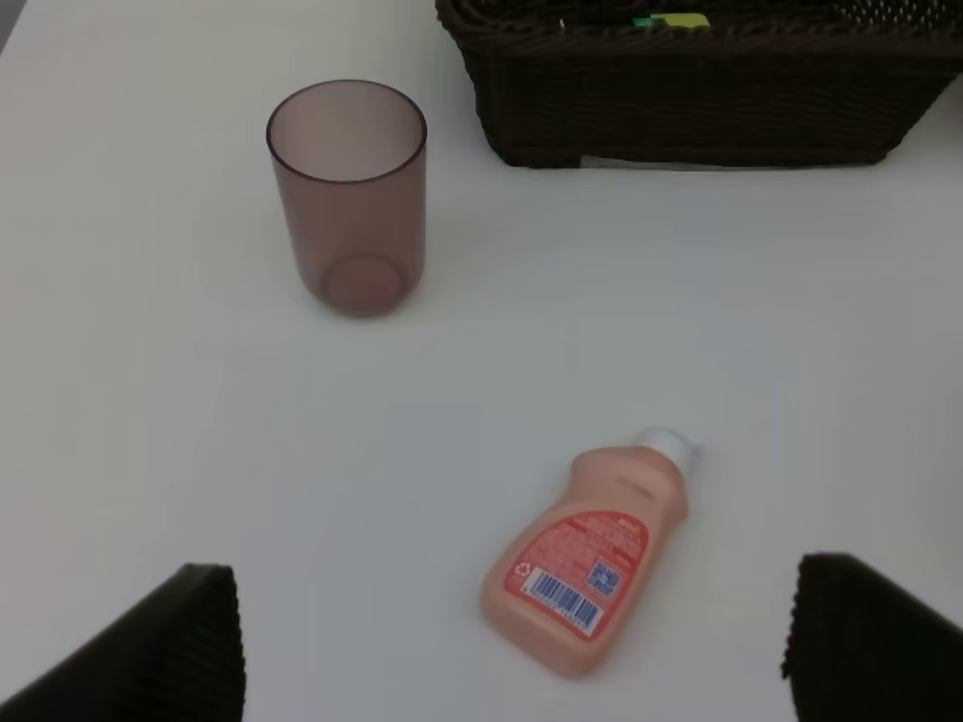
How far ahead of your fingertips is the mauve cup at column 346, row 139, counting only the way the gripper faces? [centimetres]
around 34.4 cm
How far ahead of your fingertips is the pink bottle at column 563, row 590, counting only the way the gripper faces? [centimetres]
around 19.0 cm
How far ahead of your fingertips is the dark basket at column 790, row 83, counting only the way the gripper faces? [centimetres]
around 39.1 cm
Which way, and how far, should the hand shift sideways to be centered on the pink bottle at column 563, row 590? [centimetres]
right by 2.7 cm
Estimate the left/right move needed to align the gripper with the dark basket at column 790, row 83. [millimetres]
right by 154 mm
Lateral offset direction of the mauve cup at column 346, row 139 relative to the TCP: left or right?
left
